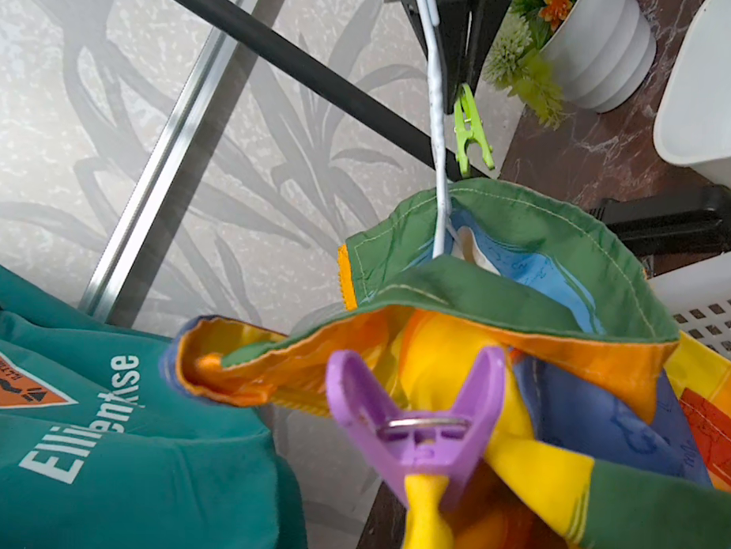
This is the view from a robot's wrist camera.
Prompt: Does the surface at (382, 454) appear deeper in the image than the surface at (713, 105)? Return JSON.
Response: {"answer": false}

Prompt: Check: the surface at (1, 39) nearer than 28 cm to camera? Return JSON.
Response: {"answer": false}

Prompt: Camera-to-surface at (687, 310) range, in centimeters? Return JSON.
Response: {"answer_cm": 26.2}

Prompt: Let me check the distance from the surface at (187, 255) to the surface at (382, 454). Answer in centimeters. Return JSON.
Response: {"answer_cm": 61.4}

